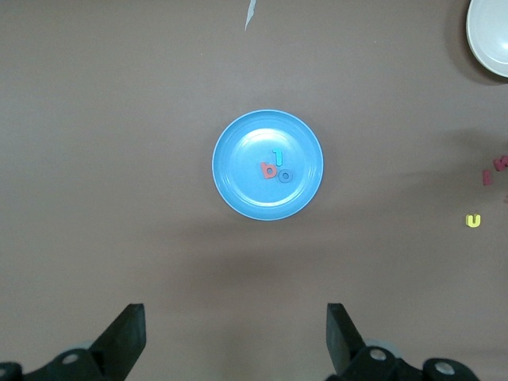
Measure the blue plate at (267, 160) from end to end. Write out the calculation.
True size ≈ 19.7 cm
Opposite edges: (267, 109), (267, 220)
Size in pixels = 220 − 109 = 111 px
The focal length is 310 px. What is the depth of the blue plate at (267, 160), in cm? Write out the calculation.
Depth = focal length × true size ÷ size in pixels = 310 × 19.7 ÷ 111 = 55.0 cm
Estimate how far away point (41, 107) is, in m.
0.558
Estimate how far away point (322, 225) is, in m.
0.587
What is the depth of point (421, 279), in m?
0.602
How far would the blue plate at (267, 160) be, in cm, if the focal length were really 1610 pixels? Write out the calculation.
Depth = focal length × true size ÷ size in pixels = 1610 × 19.7 ÷ 111 = 285.7 cm
